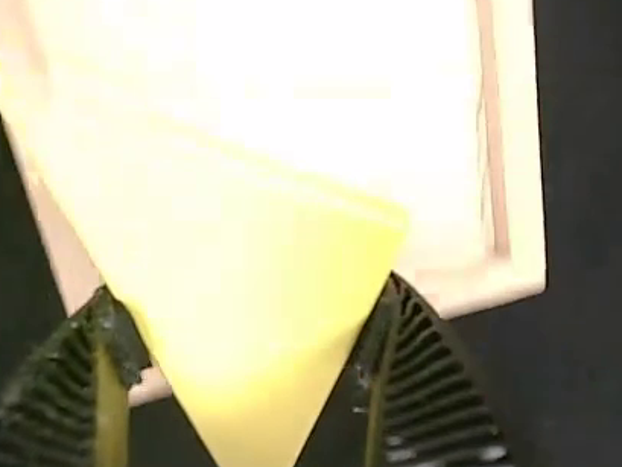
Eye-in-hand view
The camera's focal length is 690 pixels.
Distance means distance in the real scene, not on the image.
distance pixel (332,101) and pixel (488,66)
Round it. Use a full sentence.
Answer: Measured in 3D, the distance from pixel (332,101) to pixel (488,66) is 4 centimeters.
Estimate depth: pixel (184,463). Round it. Use a full sentence.
Answer: Along the camera's viewing axis, pixel (184,463) is 19 centimeters out.
I wonder if pixel (268,104) is further away from the camera than pixel (584,224). (yes/no)
Answer: No
Is the gap between the camera and pixel (488,66) smaller than 9 centimeters? (yes/no)
Answer: No
